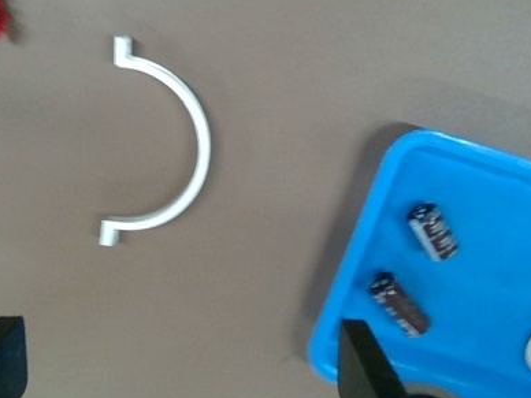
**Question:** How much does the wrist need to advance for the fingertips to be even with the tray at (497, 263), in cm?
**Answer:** 33.9 centimetres

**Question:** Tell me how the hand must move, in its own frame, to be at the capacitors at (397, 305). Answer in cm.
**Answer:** Right by 18.1 centimetres; down by 11.6 centimetres; forward by 32.3 centimetres

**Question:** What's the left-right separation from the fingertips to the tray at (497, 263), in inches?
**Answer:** Right by 11.1 inches

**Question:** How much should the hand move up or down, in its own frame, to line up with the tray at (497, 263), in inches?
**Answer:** Down by 3.2 inches

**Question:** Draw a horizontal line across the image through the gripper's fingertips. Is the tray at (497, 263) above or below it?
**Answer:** Above

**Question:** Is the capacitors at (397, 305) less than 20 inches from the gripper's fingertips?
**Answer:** Yep

